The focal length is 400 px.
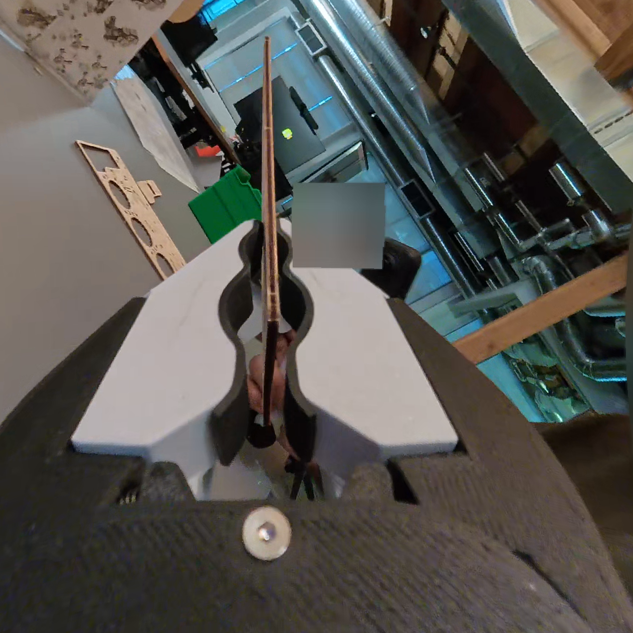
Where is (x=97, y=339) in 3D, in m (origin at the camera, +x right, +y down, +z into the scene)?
(-0.046, 0.004, 0.080)

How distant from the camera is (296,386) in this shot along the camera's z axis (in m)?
0.077

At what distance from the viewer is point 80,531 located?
0.052 meters

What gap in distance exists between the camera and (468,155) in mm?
4748

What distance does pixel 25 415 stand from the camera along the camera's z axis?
2.60 inches

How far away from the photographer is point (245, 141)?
3.574 metres

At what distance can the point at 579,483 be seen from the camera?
337 mm

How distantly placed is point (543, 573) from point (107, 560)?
5.3cm

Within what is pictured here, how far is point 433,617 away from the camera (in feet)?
0.166

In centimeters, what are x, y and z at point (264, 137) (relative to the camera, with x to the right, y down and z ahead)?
(-2.3, -7.6, 15.7)

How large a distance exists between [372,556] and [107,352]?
0.190 feet

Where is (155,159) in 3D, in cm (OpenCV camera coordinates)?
(-24.6, -23.8, 54.8)

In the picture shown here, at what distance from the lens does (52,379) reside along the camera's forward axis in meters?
0.072

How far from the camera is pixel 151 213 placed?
1.347 ft

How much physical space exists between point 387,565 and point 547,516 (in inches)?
1.02
